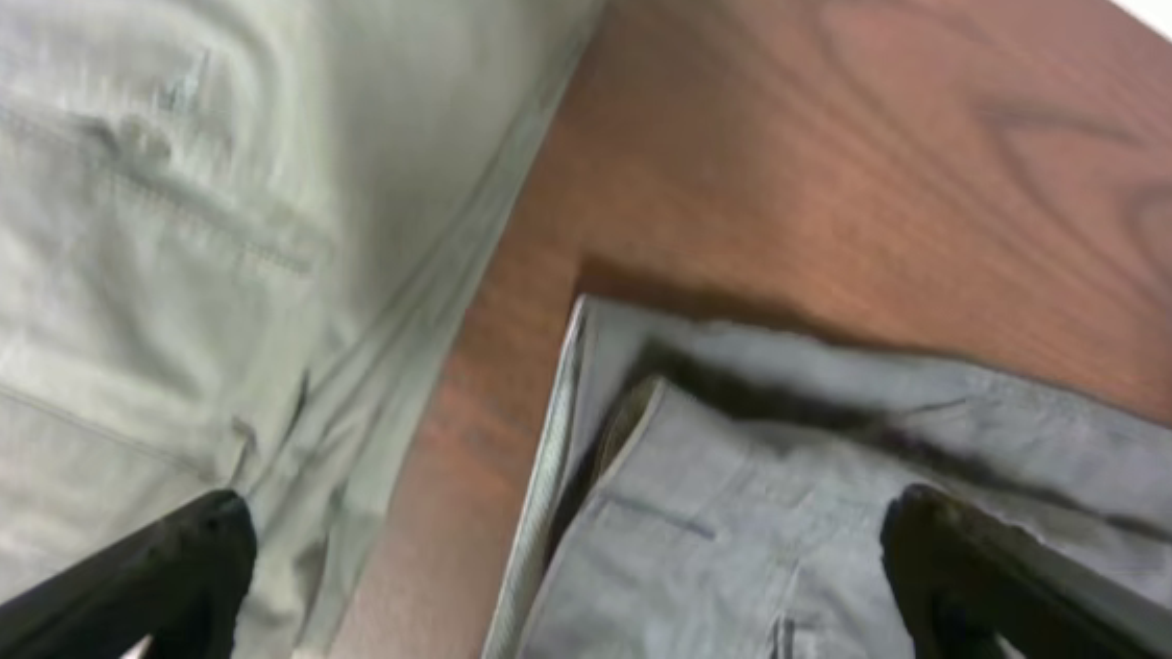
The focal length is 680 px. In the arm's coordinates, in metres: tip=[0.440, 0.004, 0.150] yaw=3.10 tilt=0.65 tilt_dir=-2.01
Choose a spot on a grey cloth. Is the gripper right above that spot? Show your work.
Grey cloth: at (1114, 484)
Spot straight below the gripper: (446, 432)
Error right in the image ≈ 0.314 m
Error up in the image ≈ -0.028 m
Image right, in the arm's axes = (cos(yaw), sin(yaw)) = (cos(3.10), sin(3.10)) = (-0.999, 0.042)
Image up, in the arm's axes = (-sin(yaw), cos(yaw)) = (-0.042, -0.999)
Move = error right × image right + error up × image up = 0.314 × (-0.999, 0.042) + (-0.028) × (-0.042, -0.999) = (-0.313, 0.041) m
Target = tip + move = (0.440, 0.004) + (-0.313, 0.041) = (0.127, 0.045) m
Length of the move = √((-0.313)² + 0.041²) = 0.316 m
Lined up (within 0.02 m)? 0.316 ≥ 0.02, so no
